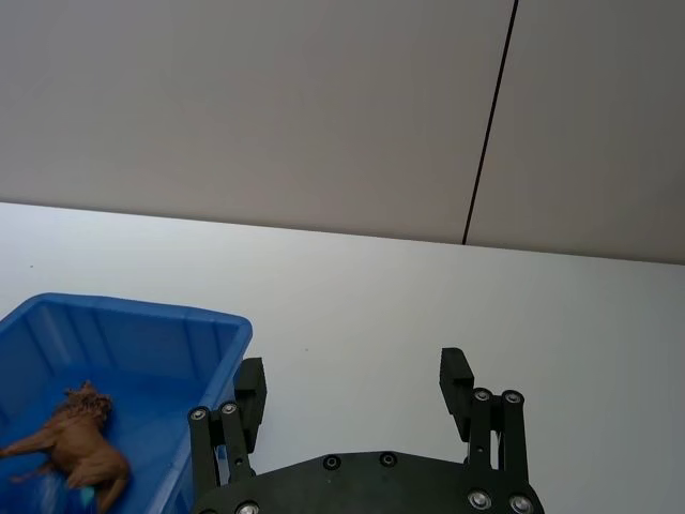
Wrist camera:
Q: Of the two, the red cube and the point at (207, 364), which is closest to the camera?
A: Can't see any red cube
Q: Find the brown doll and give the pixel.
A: (79, 444)
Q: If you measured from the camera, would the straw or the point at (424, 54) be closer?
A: Not in view
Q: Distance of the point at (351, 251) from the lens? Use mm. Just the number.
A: 536
